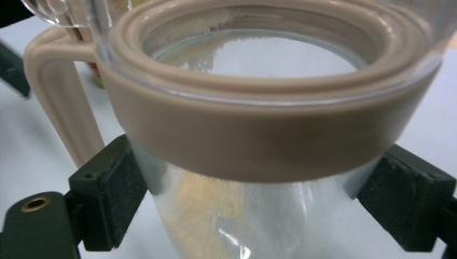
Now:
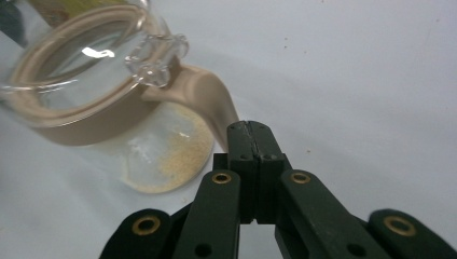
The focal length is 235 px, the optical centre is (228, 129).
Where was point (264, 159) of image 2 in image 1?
on the gripper
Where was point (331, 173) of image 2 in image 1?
out of view
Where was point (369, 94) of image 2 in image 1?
out of view
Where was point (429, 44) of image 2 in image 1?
out of view
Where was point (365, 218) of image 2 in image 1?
out of view
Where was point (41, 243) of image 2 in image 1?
out of view
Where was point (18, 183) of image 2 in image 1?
out of view
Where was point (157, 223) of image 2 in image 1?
on the gripper
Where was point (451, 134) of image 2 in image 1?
out of view
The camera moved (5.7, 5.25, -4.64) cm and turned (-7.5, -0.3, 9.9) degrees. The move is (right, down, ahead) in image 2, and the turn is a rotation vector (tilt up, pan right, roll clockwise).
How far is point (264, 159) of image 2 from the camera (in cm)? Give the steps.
Same point in image 1: it moves with the camera, so can't triangulate
Estimated depth ~ 7.3 cm
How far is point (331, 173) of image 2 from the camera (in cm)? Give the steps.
Same point in image 1: out of view, so can't triangulate
Estimated depth ~ 15.1 cm
